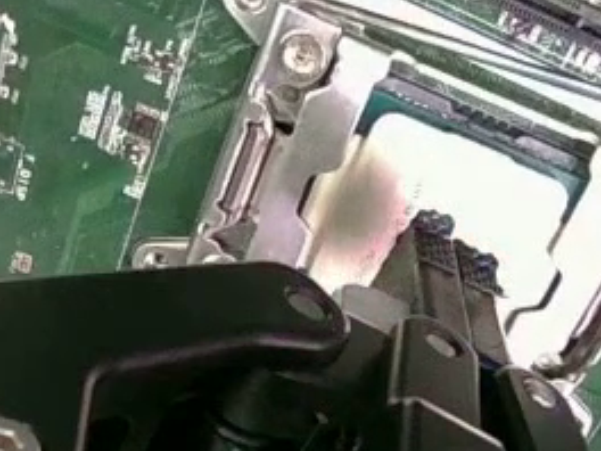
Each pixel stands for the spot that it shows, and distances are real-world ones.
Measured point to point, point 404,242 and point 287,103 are 3.2cm apart.
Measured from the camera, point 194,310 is 10.0cm away.
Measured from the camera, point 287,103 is 16.6cm away.
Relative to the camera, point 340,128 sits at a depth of 16.3cm.
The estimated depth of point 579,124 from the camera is 16.3cm.
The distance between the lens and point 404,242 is 16.2cm.
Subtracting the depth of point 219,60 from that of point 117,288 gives -7.0cm.
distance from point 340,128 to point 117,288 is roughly 7.4cm
